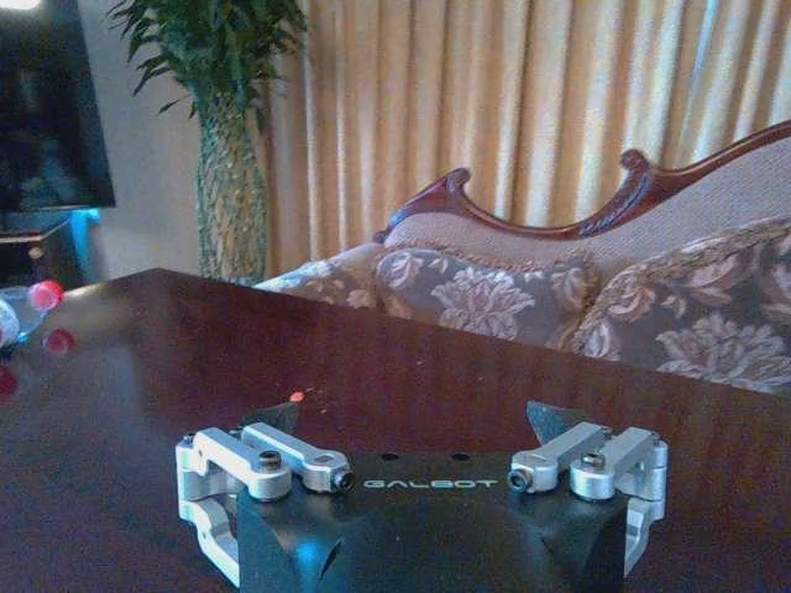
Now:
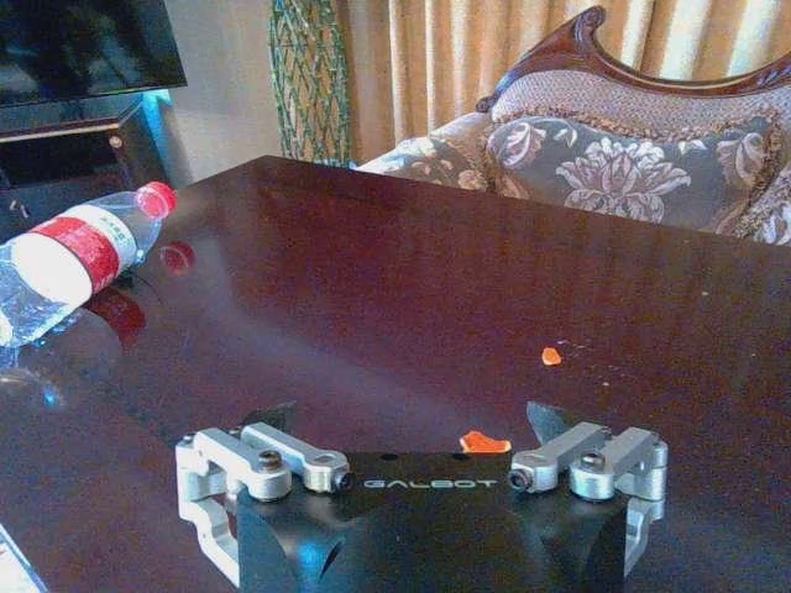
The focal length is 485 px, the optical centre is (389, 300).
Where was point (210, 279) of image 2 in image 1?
[78, 355]
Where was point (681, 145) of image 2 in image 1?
[526, 275]
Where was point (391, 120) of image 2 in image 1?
[307, 245]
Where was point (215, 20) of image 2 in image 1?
[152, 154]
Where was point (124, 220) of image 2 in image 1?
[14, 307]
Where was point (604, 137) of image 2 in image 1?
[469, 267]
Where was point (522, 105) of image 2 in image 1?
[406, 239]
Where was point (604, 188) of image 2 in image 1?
[470, 308]
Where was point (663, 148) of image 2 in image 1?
[512, 277]
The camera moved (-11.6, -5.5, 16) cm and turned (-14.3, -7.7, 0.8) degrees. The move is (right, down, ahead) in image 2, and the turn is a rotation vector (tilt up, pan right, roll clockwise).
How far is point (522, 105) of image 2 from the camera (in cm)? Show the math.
Match in image 1: (406, 239)
Lens distortion: small
With the camera's turn undone = (406, 239) rotated by (14.3, 7.7, -0.8) degrees = (474, 106)
Disparity in x = 474 - 522 = -48 px
Pixels from centre = 474 - 389 = 85 px
Depth = (focal length * move right - pixels from centre * move ahead) / disparity = (485 * (-11.6) - 85 * 16) / (-48) = (-5626 - 1360) / (-48) = -6986 / (-48) = 145.5 cm
